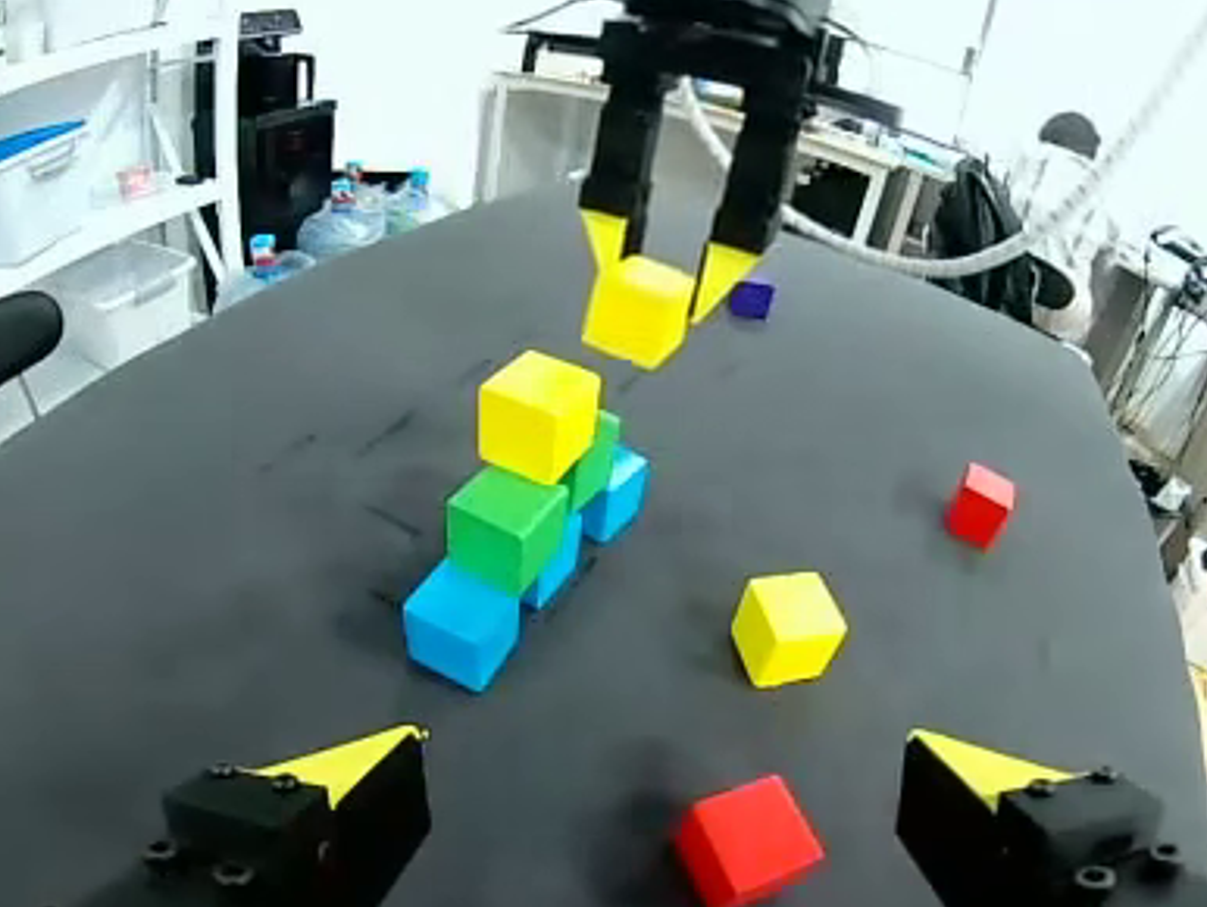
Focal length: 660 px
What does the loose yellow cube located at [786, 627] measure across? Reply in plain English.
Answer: Looks like 4.3 centimeters.
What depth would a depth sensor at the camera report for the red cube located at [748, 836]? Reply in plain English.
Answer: About 16.8 centimeters.
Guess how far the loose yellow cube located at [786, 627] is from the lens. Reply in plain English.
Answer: It's roughly 23.2 centimeters from the lens.
